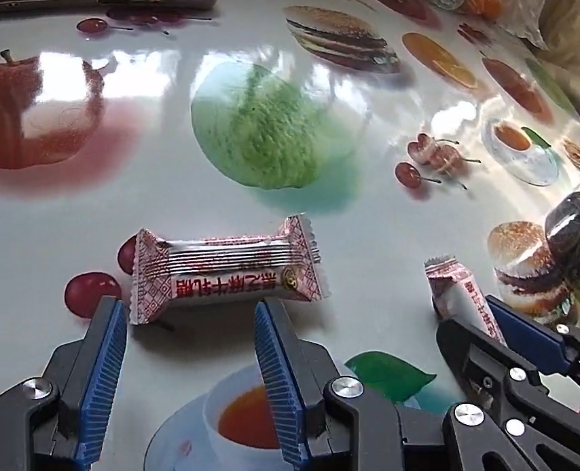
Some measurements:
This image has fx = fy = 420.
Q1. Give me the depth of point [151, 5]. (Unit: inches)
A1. 9.2 inches or so.

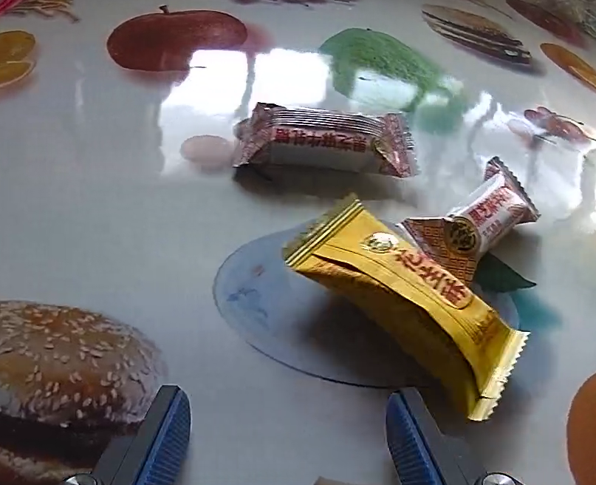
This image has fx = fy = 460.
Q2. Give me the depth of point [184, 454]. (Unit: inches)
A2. 4.5 inches or so.

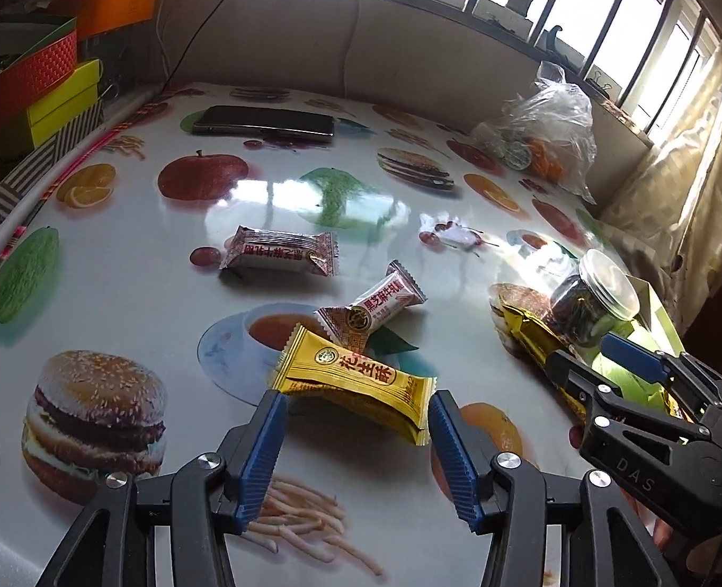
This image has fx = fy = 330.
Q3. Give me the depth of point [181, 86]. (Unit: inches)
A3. 15.5 inches or so.

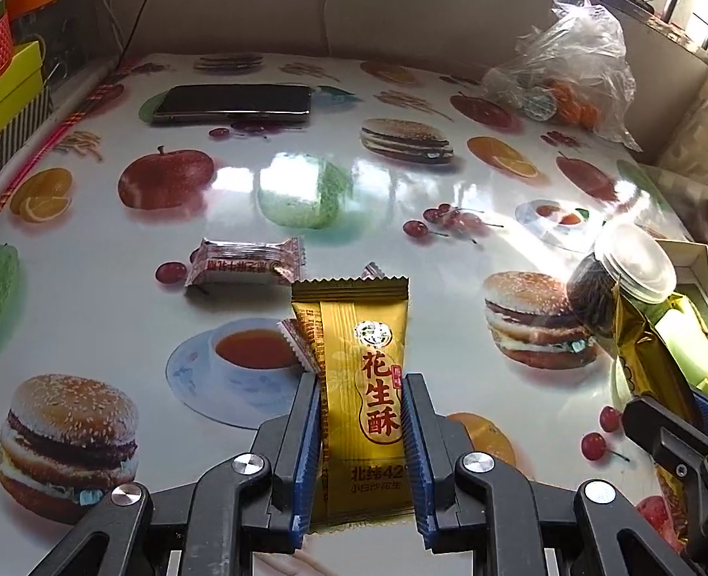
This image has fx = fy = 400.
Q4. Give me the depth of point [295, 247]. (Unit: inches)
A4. 9.7 inches or so.

